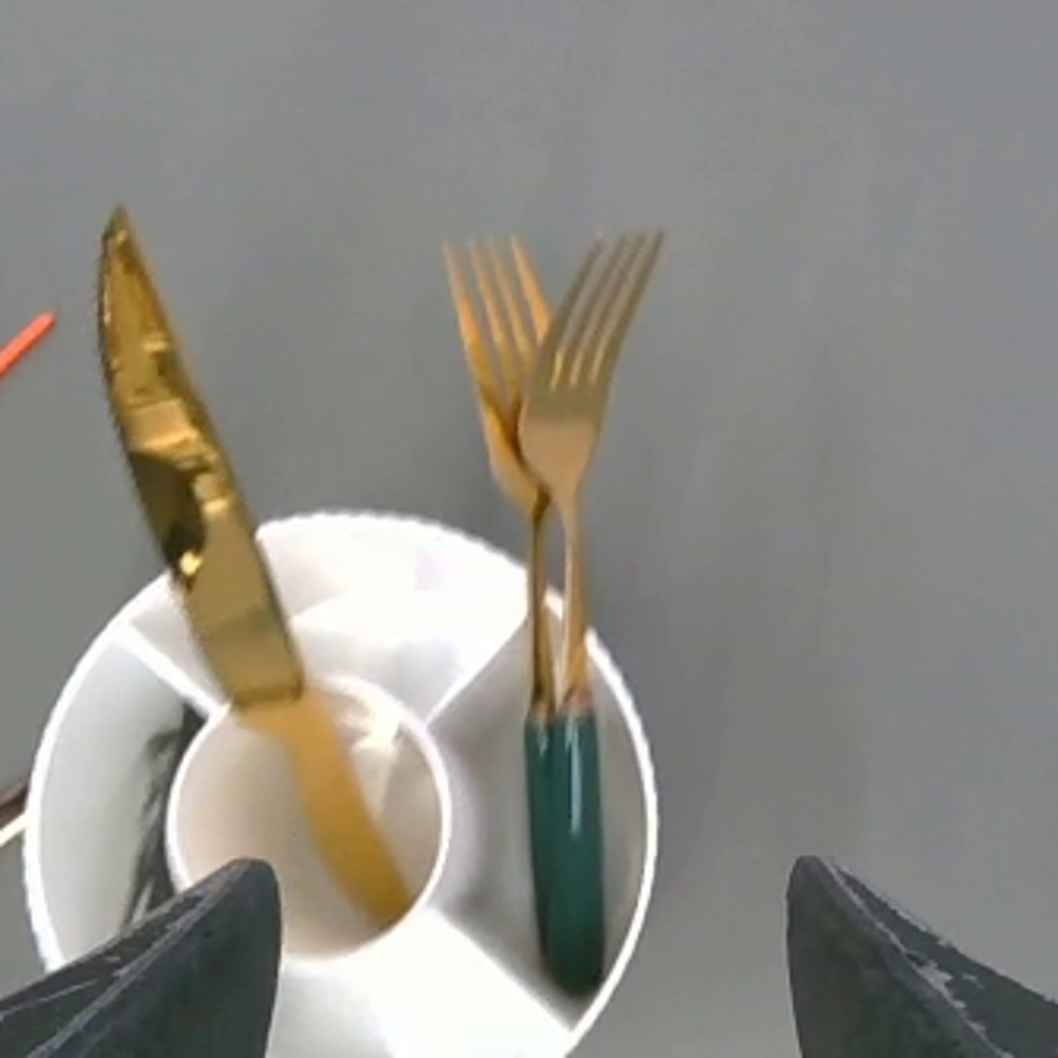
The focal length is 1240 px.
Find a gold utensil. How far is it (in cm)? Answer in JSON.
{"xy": [187, 484], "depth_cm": 20.9}
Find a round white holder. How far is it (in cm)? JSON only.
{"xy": [418, 1027], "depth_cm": 30.7}
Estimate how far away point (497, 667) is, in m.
0.294
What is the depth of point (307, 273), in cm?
41.0
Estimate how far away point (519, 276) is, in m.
0.404
